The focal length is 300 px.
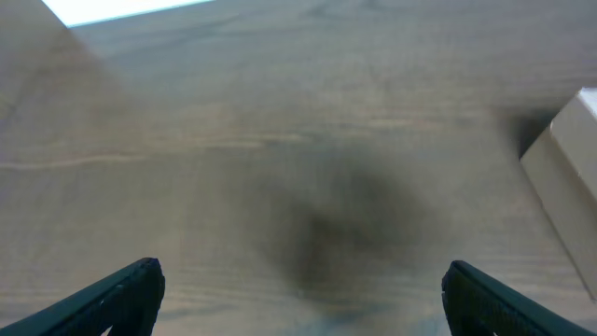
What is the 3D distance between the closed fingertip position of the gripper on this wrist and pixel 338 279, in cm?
20.0

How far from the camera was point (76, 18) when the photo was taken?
60.6 centimetres

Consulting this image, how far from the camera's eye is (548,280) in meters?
0.248

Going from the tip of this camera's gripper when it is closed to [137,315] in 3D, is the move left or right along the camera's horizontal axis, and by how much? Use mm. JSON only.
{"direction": "left", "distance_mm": 46}

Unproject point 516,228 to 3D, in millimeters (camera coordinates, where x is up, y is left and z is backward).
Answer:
(-54, -195, -273)

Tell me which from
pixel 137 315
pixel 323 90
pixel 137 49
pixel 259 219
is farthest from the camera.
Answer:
pixel 137 49

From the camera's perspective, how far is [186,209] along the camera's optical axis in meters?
0.349

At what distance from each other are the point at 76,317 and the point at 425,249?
0.897 ft

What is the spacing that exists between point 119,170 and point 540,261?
472 mm

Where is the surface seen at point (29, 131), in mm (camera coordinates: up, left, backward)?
(59, 431, -475)

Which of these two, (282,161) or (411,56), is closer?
(282,161)

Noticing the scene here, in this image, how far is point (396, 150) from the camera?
33.5 cm

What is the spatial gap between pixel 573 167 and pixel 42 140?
0.648m

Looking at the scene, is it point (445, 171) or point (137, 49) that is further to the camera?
point (137, 49)

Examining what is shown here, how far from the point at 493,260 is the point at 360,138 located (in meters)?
0.177

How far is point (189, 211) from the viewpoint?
34.6 cm

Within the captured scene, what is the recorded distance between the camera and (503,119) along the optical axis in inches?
12.97

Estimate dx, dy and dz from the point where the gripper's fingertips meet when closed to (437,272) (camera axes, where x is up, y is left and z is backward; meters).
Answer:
(-0.058, -0.121, -0.172)

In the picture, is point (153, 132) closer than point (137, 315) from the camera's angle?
No

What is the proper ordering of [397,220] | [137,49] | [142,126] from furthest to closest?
[137,49] > [142,126] > [397,220]

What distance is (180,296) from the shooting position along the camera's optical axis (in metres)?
0.300

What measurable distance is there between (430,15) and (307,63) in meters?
0.190

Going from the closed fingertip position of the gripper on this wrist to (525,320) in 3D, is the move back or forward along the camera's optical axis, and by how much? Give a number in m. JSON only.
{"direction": "back", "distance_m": 0.032}

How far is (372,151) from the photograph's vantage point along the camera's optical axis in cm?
34.0

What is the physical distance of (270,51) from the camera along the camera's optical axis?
1.504 ft

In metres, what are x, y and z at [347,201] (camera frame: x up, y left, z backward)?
(-0.034, -0.048, -0.316)

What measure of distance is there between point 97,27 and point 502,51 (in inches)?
27.80
